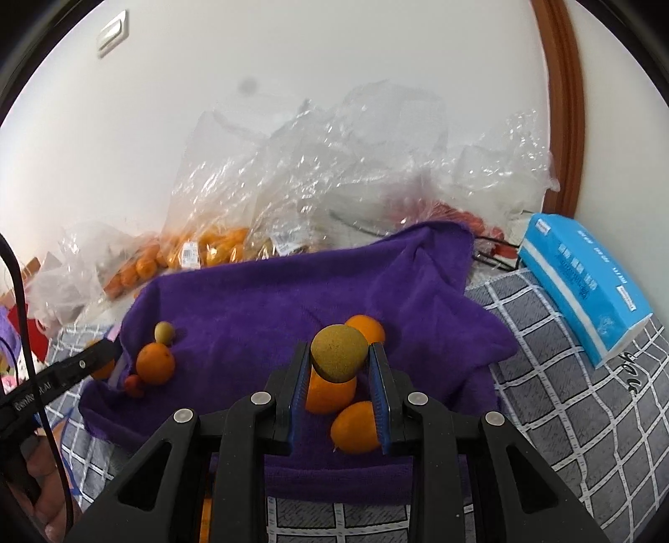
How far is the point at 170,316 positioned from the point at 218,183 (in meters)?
0.187

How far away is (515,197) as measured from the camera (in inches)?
11.53

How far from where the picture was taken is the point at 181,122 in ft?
0.963

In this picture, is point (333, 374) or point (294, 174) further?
point (294, 174)

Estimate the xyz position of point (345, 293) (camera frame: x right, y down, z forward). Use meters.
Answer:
(0.007, 0.009, 0.246)

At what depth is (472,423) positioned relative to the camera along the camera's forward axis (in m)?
0.065

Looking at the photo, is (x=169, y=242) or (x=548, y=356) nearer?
(x=548, y=356)

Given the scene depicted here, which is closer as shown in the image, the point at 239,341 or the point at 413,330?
the point at 413,330

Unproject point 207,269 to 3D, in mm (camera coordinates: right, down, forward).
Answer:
(-151, -17, 268)

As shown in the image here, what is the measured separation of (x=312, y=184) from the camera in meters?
0.264

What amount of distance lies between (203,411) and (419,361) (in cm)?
17.0

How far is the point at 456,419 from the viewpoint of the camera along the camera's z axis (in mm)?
67

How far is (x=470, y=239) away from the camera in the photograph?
238mm

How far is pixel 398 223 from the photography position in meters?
0.275

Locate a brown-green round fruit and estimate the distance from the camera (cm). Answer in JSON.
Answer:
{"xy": [339, 353], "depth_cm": 10.8}

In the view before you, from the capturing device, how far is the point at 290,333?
22.1cm

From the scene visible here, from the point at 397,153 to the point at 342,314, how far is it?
6.01 inches

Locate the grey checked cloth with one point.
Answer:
[586, 418]

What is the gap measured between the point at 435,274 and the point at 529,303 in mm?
99

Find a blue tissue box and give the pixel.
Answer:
(586, 284)
